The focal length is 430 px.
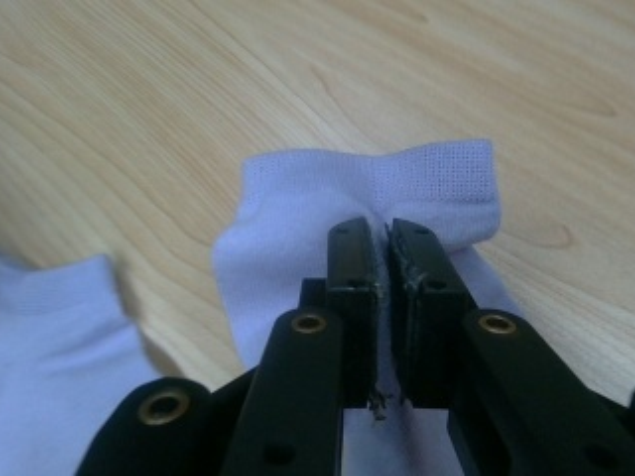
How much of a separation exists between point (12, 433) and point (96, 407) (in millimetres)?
32

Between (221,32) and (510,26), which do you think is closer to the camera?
(510,26)

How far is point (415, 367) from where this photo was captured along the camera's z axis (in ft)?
0.25

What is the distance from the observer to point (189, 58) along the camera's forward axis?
0.22 meters

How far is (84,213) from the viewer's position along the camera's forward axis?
19.4 centimetres

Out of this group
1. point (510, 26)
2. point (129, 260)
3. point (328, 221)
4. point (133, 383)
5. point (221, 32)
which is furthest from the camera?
point (221, 32)

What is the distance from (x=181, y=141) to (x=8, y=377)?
11.7cm

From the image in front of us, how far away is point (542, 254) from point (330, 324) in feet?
0.40

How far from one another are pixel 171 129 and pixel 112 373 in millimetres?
111

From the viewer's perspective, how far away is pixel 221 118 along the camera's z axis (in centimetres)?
20.5

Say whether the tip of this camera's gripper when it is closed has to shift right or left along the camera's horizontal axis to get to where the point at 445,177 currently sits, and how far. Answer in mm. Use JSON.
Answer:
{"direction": "right", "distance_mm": 17}

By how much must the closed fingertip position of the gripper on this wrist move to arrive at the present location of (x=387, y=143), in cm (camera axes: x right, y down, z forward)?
(1.7, -4.8, 7.5)

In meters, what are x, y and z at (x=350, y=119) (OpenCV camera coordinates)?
(0.015, -0.053, 0.194)

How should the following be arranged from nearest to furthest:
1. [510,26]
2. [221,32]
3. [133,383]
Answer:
[133,383]
[510,26]
[221,32]

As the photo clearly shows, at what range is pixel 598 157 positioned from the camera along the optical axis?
0.17 metres

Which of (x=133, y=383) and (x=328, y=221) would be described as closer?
(x=328, y=221)

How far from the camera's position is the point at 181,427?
54mm

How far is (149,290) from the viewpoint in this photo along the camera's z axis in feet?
0.57

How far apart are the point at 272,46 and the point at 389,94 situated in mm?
67

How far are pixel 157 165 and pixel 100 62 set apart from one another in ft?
0.26

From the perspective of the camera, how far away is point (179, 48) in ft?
0.74

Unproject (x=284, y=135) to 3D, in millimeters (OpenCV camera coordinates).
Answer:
(-15, -46, 196)

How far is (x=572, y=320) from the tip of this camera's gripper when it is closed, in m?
0.09

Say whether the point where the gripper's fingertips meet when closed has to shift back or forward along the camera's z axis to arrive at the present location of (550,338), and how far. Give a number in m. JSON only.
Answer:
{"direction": "forward", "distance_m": 0.036}

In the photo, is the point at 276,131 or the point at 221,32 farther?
the point at 221,32

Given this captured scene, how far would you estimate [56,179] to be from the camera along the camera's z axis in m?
0.20

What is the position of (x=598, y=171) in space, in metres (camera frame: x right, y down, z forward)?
(0.114, -0.027, 0.169)
